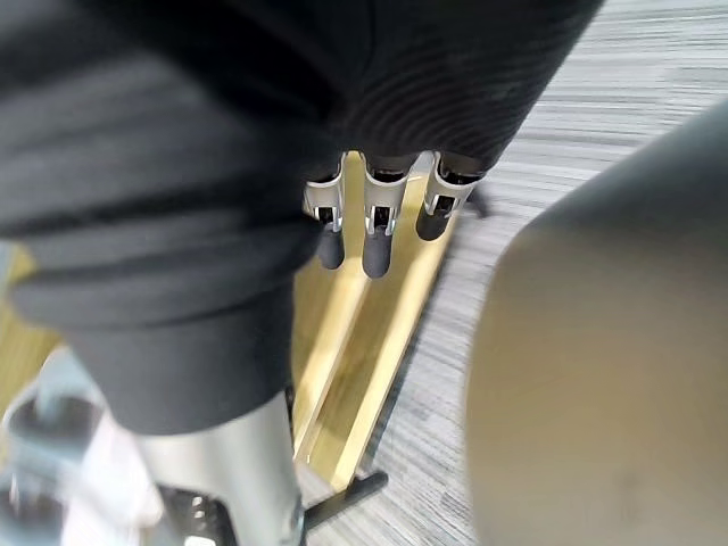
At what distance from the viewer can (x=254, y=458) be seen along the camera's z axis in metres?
0.061

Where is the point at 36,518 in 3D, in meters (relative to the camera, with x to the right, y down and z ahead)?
(-0.298, 0.217, 0.312)

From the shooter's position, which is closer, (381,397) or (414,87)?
(414,87)

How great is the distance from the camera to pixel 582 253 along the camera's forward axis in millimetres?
102

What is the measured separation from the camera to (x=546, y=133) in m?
0.567

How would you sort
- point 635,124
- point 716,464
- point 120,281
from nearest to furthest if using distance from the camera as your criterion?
point 120,281
point 716,464
point 635,124

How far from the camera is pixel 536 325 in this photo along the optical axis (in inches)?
4.19

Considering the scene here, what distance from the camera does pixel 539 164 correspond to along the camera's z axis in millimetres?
566

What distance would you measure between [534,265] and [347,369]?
19.81 inches

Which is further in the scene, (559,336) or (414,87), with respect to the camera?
(559,336)

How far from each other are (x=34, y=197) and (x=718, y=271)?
0.132 metres

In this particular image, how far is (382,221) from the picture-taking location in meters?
0.152

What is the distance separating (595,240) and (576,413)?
1.97 inches

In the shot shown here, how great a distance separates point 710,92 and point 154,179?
0.706 m

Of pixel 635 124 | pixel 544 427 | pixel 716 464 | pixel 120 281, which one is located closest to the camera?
pixel 120 281

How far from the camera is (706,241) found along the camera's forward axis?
0.083 meters

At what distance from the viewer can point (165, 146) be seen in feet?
0.134

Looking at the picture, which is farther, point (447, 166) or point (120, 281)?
point (447, 166)

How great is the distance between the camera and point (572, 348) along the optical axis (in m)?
0.098

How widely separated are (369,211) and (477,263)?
498mm

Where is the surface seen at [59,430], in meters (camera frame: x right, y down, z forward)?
(-0.250, 0.122, 0.288)

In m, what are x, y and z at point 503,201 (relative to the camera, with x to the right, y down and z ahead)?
(0.257, -0.147, 0.590)

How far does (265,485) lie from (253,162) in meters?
0.057
